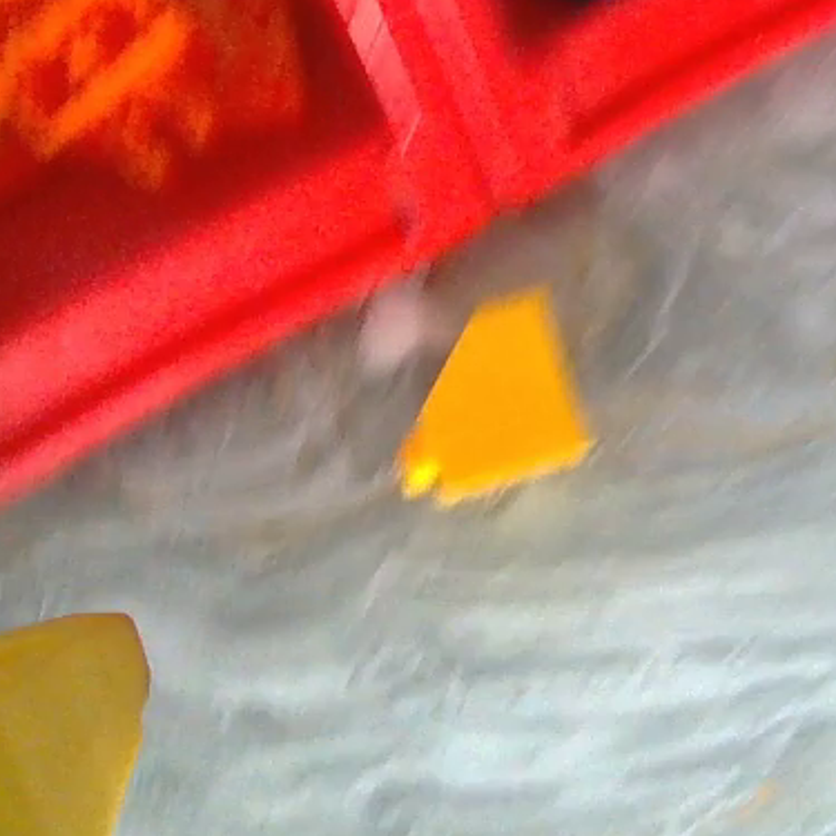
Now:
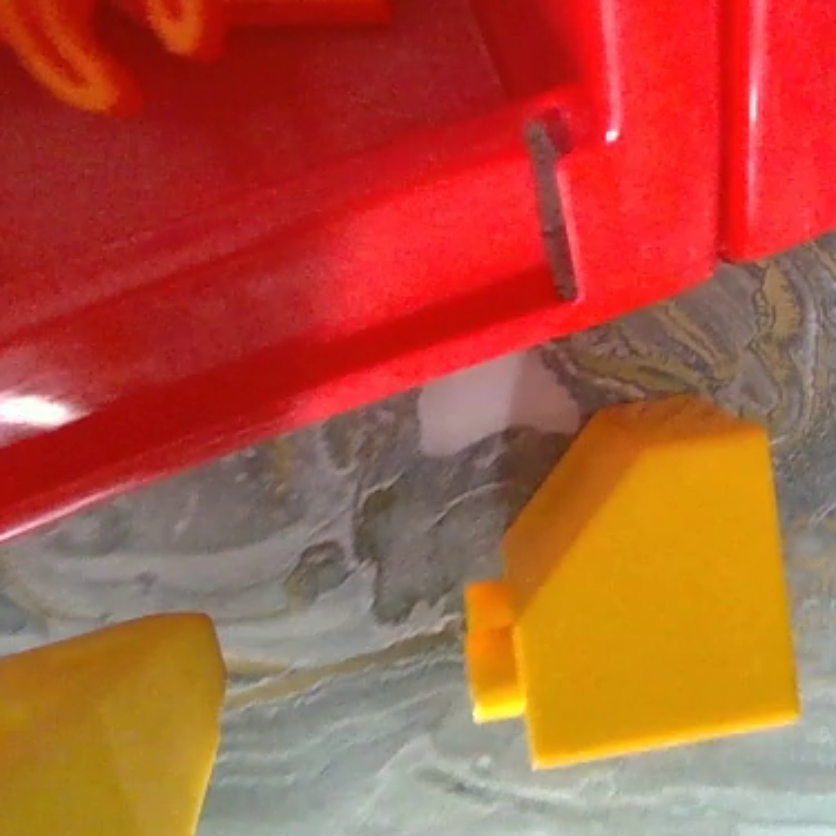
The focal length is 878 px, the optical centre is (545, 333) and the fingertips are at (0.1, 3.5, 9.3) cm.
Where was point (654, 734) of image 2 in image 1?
[507, 468]
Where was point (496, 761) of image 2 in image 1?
[448, 559]
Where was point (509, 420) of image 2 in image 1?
[420, 348]
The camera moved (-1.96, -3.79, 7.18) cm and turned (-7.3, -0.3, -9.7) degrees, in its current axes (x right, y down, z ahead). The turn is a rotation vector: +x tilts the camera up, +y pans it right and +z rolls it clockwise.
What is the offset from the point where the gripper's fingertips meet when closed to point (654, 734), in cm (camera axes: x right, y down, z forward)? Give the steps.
Same point in image 1: (507, 468)
Lens distortion: small
Corrected for the turn = (507, 468) rotated by (7.3, 0.3, 9.7) degrees = (499, 348)
Parallax in y = 348 − 734 = -386 px
Pixels from centre = 348 − 333 = 15 px
Depth = (focal length × move down − pixels from centre × move ahead) ÷ parallax = (878 × (-3.79) − 15 × 7.18) ÷ (-386) = (-3327.62 − 107.7) ÷ (-386) = -3435.32 ÷ (-386) = 8.9 cm
Right of the camera = (x − centre x) × depth ÷ focal length = (654 − 545) × 8.9 ÷ 878 = 1.1 cm
Down from the camera = (y − centre y) × depth ÷ focal length = (734 − 333) × 8.9 ÷ 878 = 4.1 cm
Offset = (right, down, depth) − fingertips = (1.1, 4.1, 8.9) − (0.1, 3.5, 9.3) = (1.0, 0.6, -0.4) cm
Between the fingers? yes
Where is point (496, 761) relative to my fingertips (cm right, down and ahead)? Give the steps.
Same point in image 1: (448, 559)
Lens distortion: small
Corrected for the turn = (448, 559) rotated by (7.3, 0.3, 9.7) degrees = (428, 425)
Parallax in y = 425 − 761 = -336 px
Pixels from centre = 425 − 333 = 92 px
Depth = (focal length × move down − pixels from centre × move ahead) ÷ parallax = (878 × (-3.79) − 92 × 7.18) ÷ (-336) = (-3327.62 − 660.56) ÷ (-336) = -3988.18 ÷ (-336) = 11.9 cm
Right of the camera = (x − centre x) × depth ÷ focal length = (496 − 545) × 11.9 ÷ 878 = -0.7 cm
Down from the camera = (y − centre y) × depth ÷ focal length = (761 − 333) × 11.9 ÷ 878 = 5.8 cm
Offset = (right, down, depth) − fingertips = (-0.7, 5.8, 11.9) − (0.1, 3.5, 9.3) = (-0.8, 2.3, 2.6) cm
Between the fingers? no
